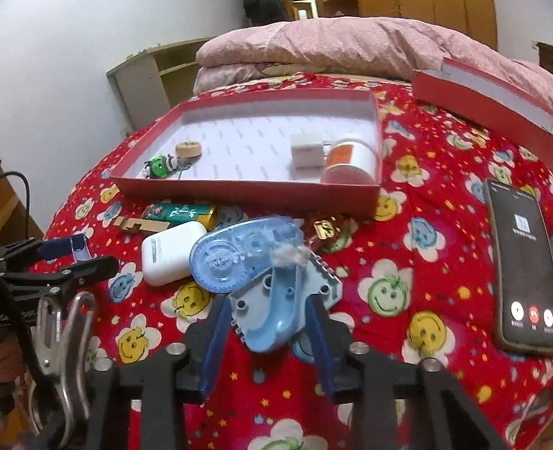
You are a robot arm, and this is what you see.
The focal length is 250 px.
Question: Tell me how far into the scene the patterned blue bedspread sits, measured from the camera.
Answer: No patterned blue bedspread in view, so I can't say.

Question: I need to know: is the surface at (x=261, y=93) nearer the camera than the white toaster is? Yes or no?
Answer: The camera can't see the white toaster from here.

